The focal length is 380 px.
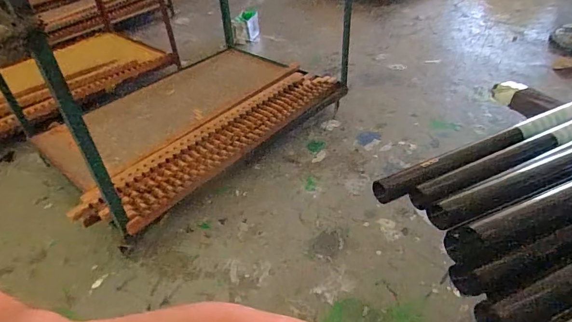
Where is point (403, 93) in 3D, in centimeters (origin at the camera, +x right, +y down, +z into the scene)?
(47.4, -27.1, 151.9)

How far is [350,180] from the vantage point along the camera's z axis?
3.866 ft

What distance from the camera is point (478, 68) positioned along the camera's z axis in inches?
64.06

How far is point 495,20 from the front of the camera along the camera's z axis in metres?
2.002

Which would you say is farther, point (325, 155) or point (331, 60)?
point (331, 60)

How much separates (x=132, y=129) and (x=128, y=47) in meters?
0.791

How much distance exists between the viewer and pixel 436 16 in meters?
2.007

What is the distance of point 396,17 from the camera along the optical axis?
2042mm

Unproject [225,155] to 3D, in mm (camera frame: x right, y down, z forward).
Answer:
(-180, -15, 1133)

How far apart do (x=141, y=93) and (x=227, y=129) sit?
472 mm

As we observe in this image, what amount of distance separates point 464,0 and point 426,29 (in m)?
0.490

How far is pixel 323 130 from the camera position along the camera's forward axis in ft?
4.573

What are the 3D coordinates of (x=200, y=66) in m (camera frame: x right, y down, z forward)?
(-0.362, -0.401, 1.599)

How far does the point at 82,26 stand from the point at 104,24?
0.133 m

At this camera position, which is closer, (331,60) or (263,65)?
(263,65)

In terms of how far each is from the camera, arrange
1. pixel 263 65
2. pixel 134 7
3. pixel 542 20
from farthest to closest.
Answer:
pixel 134 7, pixel 542 20, pixel 263 65

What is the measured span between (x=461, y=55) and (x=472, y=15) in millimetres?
455

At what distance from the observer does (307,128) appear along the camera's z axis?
1.395 meters

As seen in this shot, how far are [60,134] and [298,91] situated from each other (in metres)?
0.838

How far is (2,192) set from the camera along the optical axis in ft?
4.211

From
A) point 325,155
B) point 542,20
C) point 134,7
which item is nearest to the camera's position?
point 325,155

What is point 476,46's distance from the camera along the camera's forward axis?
1.797 metres

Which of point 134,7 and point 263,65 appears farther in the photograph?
point 134,7
